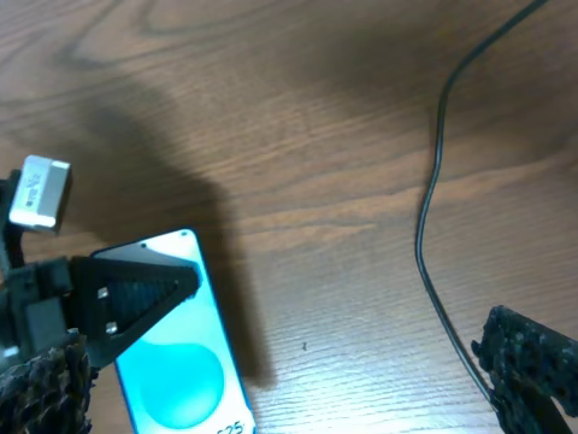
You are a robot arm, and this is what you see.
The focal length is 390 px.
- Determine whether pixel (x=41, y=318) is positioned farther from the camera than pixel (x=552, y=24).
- no
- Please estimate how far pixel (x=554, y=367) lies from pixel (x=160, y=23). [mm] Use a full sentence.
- Measured in 3D, the distance from pixel (x=554, y=367) to pixel (x=160, y=23) is 398mm.
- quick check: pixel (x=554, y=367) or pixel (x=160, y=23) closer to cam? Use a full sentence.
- Of the two, pixel (x=554, y=367) and pixel (x=160, y=23), the one nearest the camera is pixel (x=554, y=367).
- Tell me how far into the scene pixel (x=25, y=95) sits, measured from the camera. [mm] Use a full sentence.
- In this image, the depth of pixel (x=25, y=95) is roughly 391mm.
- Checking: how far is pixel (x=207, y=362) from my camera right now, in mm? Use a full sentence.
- By my estimate, pixel (x=207, y=362) is 267mm from the camera.
